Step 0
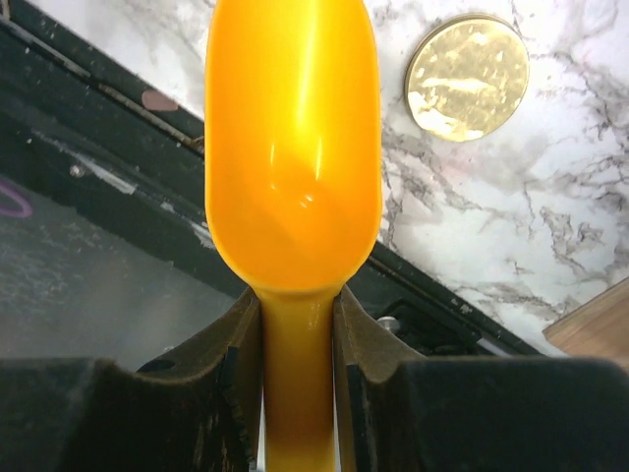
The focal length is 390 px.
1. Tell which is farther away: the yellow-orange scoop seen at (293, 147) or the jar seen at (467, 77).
the jar
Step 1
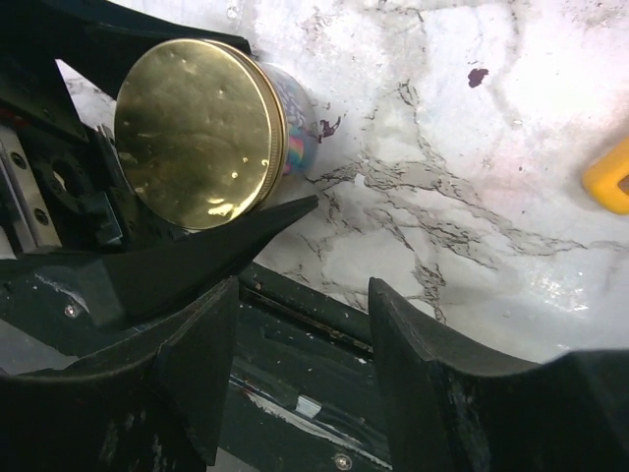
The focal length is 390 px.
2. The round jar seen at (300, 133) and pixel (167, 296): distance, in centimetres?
approximately 10.1 cm
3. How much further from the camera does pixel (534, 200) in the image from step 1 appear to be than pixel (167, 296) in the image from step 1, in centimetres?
approximately 6.1 cm
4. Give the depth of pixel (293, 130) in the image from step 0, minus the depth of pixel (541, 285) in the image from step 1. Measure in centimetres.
-5.4 cm
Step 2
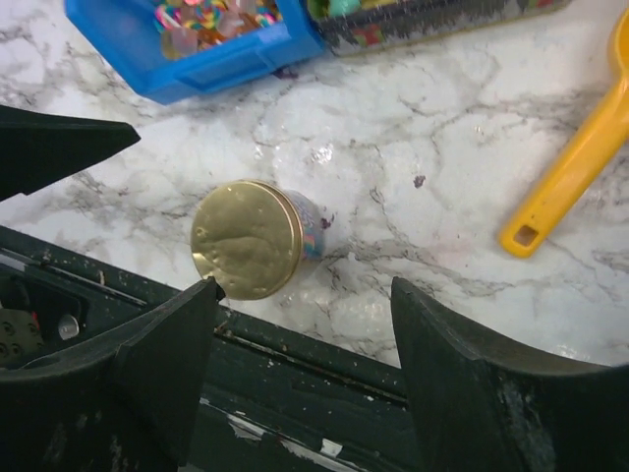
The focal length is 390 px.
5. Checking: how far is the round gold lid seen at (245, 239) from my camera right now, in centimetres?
approximately 26.3 cm
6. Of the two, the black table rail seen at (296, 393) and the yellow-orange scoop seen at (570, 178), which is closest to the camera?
the yellow-orange scoop
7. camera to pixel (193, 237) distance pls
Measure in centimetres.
approximately 27.8 cm
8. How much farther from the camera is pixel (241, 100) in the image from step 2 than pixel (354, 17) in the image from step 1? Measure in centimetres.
14.2 cm
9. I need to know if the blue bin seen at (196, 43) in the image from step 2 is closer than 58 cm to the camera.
yes
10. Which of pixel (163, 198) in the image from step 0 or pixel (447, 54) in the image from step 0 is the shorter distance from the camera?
pixel (447, 54) in the image from step 0
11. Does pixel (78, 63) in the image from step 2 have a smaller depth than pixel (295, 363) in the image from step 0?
no
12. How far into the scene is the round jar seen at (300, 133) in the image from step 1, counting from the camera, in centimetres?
approximately 18.7 cm
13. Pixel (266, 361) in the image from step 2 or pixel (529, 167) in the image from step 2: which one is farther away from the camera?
pixel (266, 361) in the image from step 2
